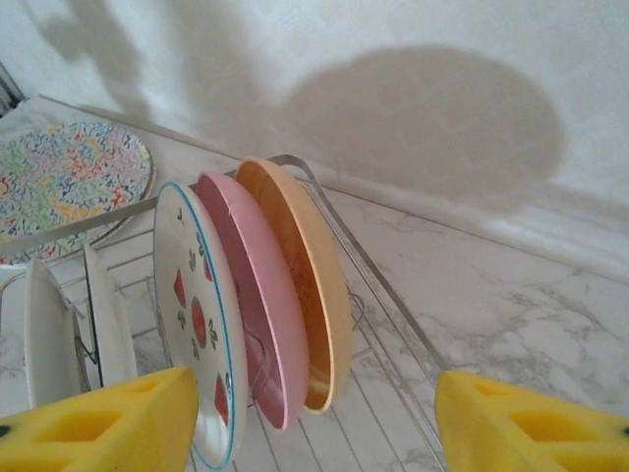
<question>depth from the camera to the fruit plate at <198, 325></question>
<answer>11.9 inches.</answer>
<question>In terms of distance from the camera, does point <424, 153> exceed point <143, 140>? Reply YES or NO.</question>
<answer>NO.</answer>
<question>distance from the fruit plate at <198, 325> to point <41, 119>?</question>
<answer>20.8 inches.</answer>
